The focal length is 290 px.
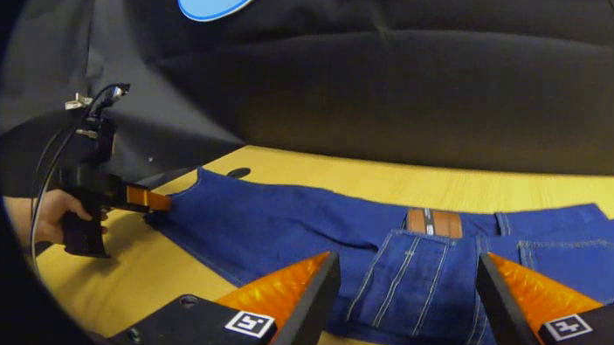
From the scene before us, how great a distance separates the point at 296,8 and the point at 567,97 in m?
0.42

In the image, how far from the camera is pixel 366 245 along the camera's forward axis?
27.8cm

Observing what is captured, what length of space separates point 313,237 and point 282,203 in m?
0.09

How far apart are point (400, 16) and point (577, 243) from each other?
14.73 inches

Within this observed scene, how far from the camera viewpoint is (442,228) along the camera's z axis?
27.0 centimetres

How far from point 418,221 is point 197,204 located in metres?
0.35

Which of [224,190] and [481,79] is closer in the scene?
[481,79]

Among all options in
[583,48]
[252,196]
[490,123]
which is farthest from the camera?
[252,196]

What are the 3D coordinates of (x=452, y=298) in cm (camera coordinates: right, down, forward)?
(10.3, 11.8, 17.9)

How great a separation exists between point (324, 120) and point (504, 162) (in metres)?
0.32

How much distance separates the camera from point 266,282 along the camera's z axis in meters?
0.12

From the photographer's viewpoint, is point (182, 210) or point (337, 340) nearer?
point (337, 340)

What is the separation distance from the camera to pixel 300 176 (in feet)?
1.69

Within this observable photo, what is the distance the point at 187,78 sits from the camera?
63.6cm

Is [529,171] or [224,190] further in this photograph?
[224,190]

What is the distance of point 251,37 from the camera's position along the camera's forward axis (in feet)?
1.45

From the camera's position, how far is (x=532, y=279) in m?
0.09

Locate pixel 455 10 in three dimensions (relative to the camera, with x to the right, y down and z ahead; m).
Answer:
(0.162, -0.221, 0.244)

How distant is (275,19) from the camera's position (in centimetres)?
39.4

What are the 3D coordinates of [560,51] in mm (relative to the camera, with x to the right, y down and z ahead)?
(289, -161, 197)

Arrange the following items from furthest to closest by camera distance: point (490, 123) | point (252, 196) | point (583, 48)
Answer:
point (252, 196) → point (490, 123) → point (583, 48)

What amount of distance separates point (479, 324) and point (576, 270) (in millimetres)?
110

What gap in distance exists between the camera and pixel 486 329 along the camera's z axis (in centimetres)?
14.4
